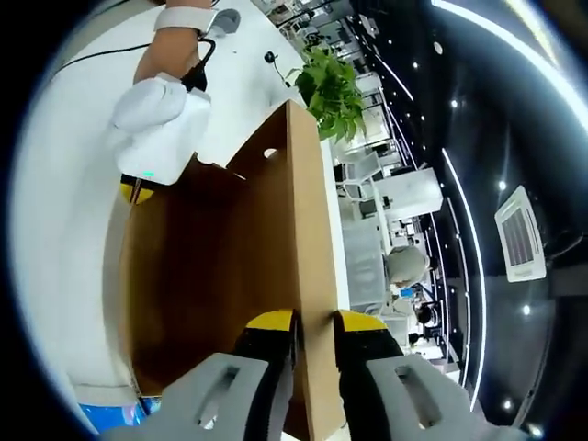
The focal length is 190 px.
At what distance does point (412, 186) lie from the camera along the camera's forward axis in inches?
172.99

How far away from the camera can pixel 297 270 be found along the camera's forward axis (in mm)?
111

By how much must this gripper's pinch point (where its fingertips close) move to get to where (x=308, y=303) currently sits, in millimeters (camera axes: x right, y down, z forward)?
(-10, -9, -22)

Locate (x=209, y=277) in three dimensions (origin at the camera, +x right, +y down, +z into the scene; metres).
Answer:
(-0.151, 0.086, 0.273)

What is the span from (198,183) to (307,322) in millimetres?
263

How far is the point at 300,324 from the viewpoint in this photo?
9.9cm

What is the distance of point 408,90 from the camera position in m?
3.729

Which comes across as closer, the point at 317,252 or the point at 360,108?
the point at 317,252

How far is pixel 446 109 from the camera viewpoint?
8.503 ft

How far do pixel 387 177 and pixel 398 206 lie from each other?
0.846 meters

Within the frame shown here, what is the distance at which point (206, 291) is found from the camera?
0.863 feet

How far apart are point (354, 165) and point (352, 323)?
277.3 cm

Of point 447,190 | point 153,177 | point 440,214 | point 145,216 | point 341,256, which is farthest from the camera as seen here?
point 440,214

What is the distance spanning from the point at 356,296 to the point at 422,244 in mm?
4867

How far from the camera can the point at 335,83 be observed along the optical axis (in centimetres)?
48.7

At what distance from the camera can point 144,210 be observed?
0.217 m

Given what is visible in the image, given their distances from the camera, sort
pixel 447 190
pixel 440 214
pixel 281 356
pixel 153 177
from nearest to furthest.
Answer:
pixel 281 356, pixel 153 177, pixel 447 190, pixel 440 214

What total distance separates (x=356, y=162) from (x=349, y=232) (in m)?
1.828

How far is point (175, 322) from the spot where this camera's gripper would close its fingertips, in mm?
237

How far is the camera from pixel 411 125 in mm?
4452

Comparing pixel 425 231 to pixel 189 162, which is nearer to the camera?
pixel 189 162

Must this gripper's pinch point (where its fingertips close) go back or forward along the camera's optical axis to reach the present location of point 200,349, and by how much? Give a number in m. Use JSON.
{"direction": "forward", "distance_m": 0.089}

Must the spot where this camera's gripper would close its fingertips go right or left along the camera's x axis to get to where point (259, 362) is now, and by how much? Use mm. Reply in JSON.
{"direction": "left", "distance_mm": 28}

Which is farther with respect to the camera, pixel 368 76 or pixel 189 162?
pixel 368 76

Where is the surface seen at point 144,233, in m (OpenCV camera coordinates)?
(-0.237, 0.015, 0.213)

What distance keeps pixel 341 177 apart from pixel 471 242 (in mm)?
3185

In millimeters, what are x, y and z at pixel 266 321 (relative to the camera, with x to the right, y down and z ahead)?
(-19, 49, 88)
